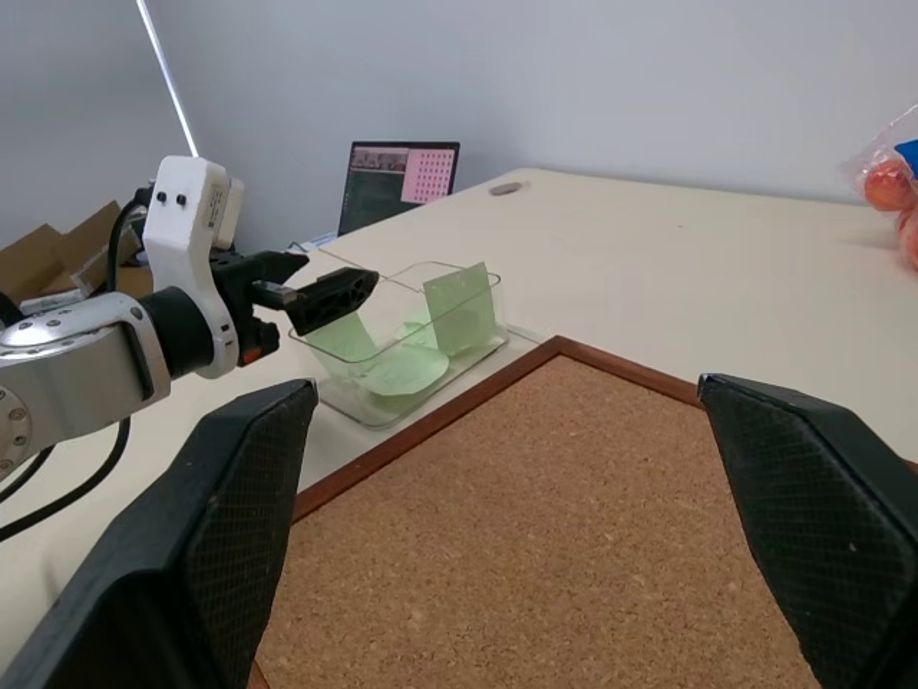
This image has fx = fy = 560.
Question: Grasp planning: width of the green note at [461, 302]? Answer in inches. Number only.
Answer: 1.9

Question: Where along the depth axis is the wood-framed corkboard, counting from the camera? Answer in inches. Number only.
Answer: 10.4

Question: Based on this photo, what's the distance between the wood-framed corkboard at [542, 534] and the green note at [461, 302]? Answer in inches. Number only.
Answer: 7.1

Question: The green note at [461, 302] is how far from the camera? Answer in inches. Number only.
Answer: 15.5

